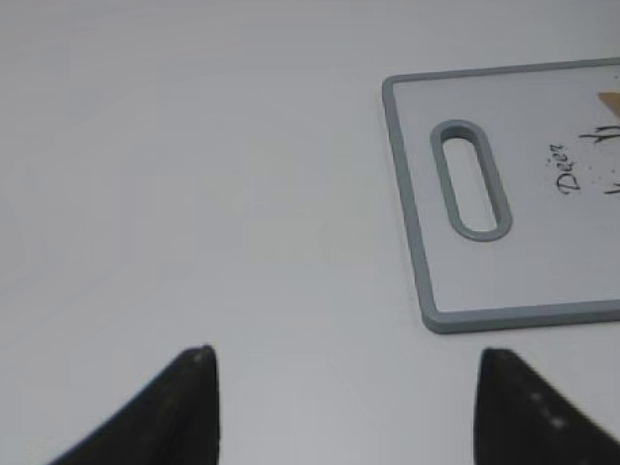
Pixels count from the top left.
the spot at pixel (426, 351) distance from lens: 37.5cm
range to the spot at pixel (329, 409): 35.8cm
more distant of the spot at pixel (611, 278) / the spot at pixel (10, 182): the spot at pixel (10, 182)
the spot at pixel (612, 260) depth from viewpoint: 39.7cm
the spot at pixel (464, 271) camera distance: 39.9cm
